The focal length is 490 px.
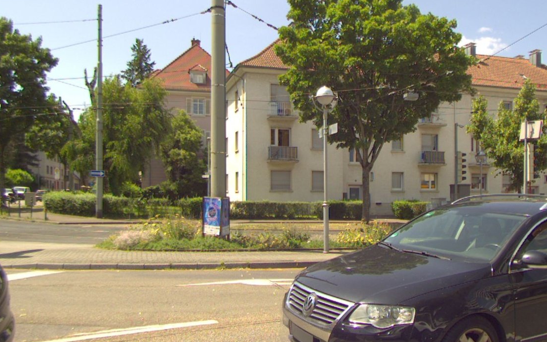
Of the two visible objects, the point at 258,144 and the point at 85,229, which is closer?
the point at 85,229

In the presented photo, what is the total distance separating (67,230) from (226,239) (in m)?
9.45

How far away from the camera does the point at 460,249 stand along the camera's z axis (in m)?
5.51

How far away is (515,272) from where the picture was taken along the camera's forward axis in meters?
3.80

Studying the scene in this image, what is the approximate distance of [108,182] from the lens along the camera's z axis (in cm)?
3589

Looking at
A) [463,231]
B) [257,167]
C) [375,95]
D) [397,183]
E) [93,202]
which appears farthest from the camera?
[397,183]

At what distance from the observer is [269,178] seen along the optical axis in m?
34.0

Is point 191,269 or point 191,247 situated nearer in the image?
point 191,269

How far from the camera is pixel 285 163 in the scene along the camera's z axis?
3424cm

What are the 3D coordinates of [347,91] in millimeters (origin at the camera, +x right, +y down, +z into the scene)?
(3706, -3816, 24334)

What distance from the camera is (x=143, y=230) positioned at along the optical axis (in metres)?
11.5

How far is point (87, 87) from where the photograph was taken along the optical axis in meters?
30.4

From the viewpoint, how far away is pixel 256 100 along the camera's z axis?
33.8 m

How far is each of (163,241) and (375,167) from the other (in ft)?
89.0

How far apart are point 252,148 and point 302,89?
11169 mm

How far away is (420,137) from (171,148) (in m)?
21.6

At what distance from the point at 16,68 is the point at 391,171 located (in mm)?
27547

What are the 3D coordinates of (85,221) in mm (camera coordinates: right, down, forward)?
(-9058, 2378, 23702)

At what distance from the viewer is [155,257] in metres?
9.61

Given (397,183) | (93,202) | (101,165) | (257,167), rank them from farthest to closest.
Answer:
(397,183), (257,167), (101,165), (93,202)

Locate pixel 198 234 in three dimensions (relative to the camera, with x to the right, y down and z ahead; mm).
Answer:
(-1837, 1497, 11904)

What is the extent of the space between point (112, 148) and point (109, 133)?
160 cm

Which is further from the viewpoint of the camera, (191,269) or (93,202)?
(93,202)
